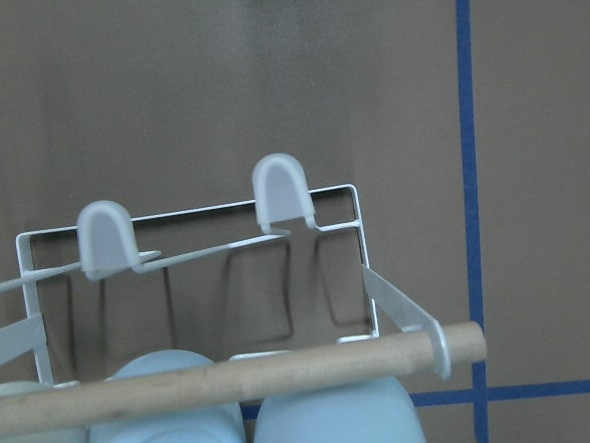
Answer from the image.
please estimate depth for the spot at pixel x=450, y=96 32.1 centimetres.
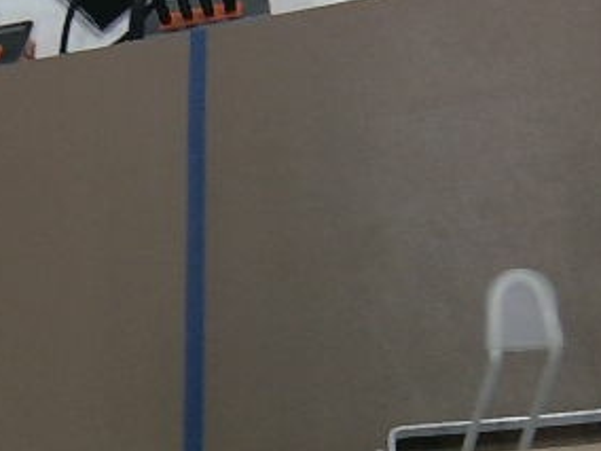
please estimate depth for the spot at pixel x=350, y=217 49.5 centimetres.
